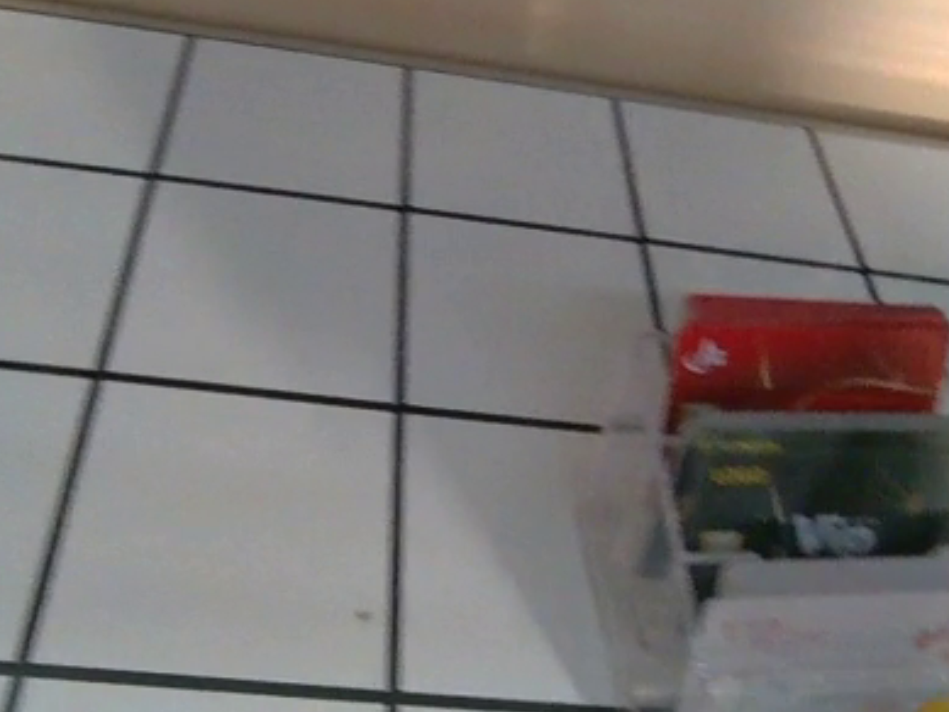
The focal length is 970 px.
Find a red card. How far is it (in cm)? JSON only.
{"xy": [747, 352], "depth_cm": 26.7}
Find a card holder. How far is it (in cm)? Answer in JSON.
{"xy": [774, 681], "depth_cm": 24.4}
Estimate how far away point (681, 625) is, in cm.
24.0
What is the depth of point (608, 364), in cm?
35.3
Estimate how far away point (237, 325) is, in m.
0.34
